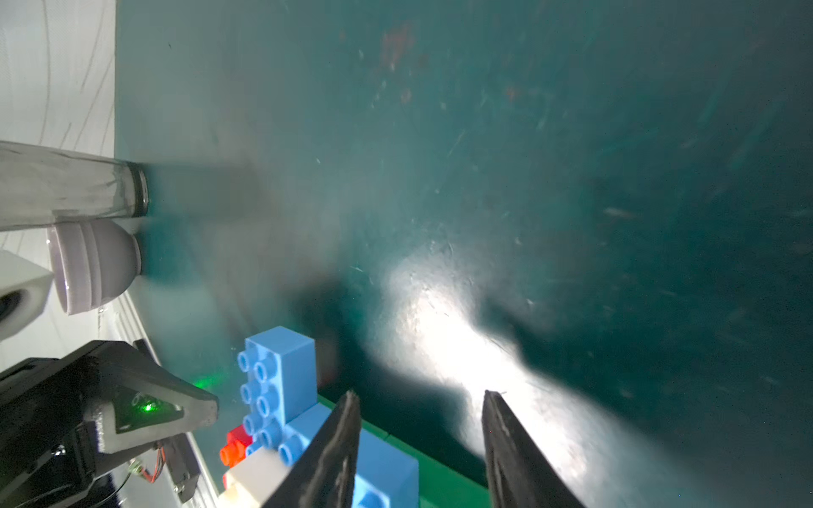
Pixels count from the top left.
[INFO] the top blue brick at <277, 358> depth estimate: 5 inches
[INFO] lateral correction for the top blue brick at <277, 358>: left
